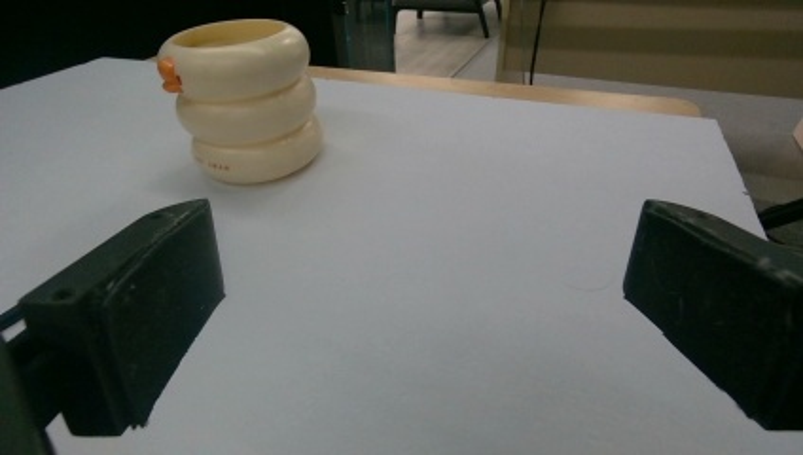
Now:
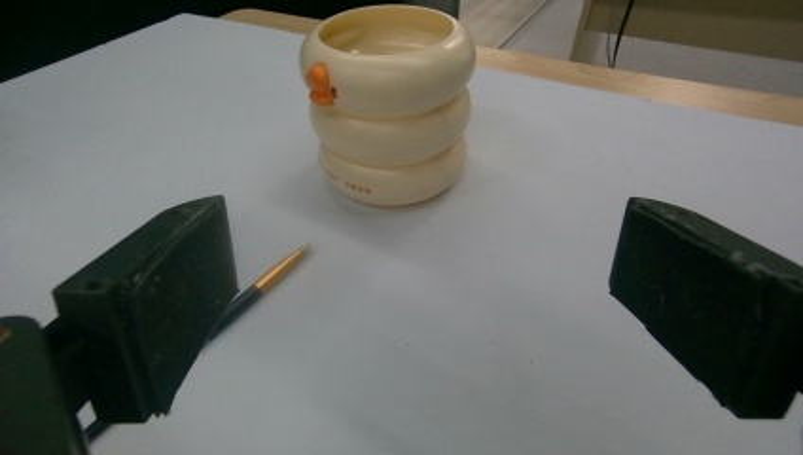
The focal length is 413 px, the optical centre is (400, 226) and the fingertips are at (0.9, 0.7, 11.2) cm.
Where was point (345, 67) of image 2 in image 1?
[192, 59]
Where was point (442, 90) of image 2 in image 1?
[280, 74]
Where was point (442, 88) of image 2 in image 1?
[280, 72]
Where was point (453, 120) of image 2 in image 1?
[298, 102]
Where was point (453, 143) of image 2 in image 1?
[301, 123]
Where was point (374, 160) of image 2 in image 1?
[228, 139]
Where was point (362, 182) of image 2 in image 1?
[221, 161]
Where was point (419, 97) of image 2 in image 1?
[256, 80]
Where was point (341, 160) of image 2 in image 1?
[205, 145]
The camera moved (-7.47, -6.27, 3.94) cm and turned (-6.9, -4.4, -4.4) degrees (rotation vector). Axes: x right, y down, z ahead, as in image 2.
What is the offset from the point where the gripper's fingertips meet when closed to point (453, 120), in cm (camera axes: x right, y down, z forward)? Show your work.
Match in image 1: (298, 102)
Lens distortion: small
With the camera's turn undone = (298, 102) rotated by (6.9, 4.4, 4.4) degrees = (339, 41)
Shift in x = 339 - 453 = -114 px
Pixels from centre = 339 - 400 = -61 px
Depth = (focal length × move right - pixels from centre × move ahead) / shift = (413 × (-7.47) - (-61) × 3.94) / (-114) = (-3085.11 - (-240.34)) / (-114) = -2844.77 / (-114) = 25.0 cm
Right of the camera = (x - centre x) × depth / focal length = (453 - 400) × 25.0 / 413 = 3.2 cm
Down from the camera = (y - centre y) × depth / focal length = (120 - 226) × 25.0 / 413 = -6.4 cm
From the fingertips = (right, down, depth) - fingertips = (3.2, -6.4, 25.0) - (0.9, 0.7, 11.2) = (2.3, -7.1, 13.8) cm
Between the fingers? no
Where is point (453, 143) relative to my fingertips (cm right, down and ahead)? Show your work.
Match in image 1: (301, 123)
Lens distortion: small
With the camera's turn undone = (301, 123) rotated by (6.9, 4.4, 4.4) degrees = (341, 64)
Shift in x = 341 - 453 = -112 px
Pixels from centre = 341 - 400 = -59 px
Depth = (focal length × move right - pixels from centre × move ahead) / shift = (413 × (-7.47) - (-59) × 3.94) / (-112) = (-3085.11 - (-232.46)) / (-112) = -2852.65 / (-112) = 25.5 cm
Right of the camera = (x - centre x) × depth / focal length = (453 - 400) × 25.5 / 413 = 3.3 cm
Down from the camera = (y - centre y) × depth / focal length = (143 - 226) × 25.5 / 413 = -5.1 cm
From the fingertips = (right, down, depth) - fingertips = (3.3, -5.1, 25.5) - (0.9, 0.7, 11.2) = (2.4, -5.8, 14.3) cm
Between the fingers? no
